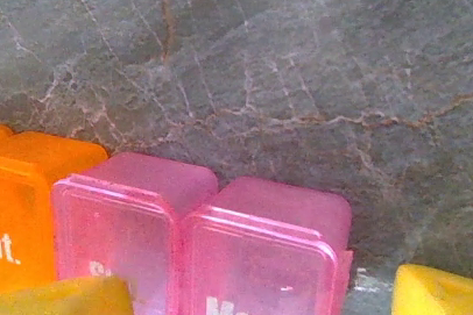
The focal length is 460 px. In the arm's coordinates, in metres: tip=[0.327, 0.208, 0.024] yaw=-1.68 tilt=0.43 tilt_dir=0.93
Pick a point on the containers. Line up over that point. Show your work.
Containers: pixel (191, 271)
Going straight down, the gripper lands at: (255, 286)
Error right in the image ≈ -0.008 m
Error up in the image ≈ 0.009 m
Image right, in the arm's axes = (cos(yaw), sin(yaw)) = (cos(-1.68), sin(-1.68)) = (-0.109, -0.994)
Image up, in the arm's axes = (-sin(yaw), cos(yaw)) = (0.994, -0.109)
Move = error right × image right + error up × image up = -0.008 × (-0.109, -0.994) + 0.009 × (0.994, -0.109) = (0.010, 0.007) m
Goal = tip + move = (0.327, 0.208) + (0.010, 0.007) = (0.337, 0.215) m
Distance to move = √(0.010² + 0.007²) = 0.012 m
Lined up already (within 0.02 m)? 0.012 < 0.02, so yes
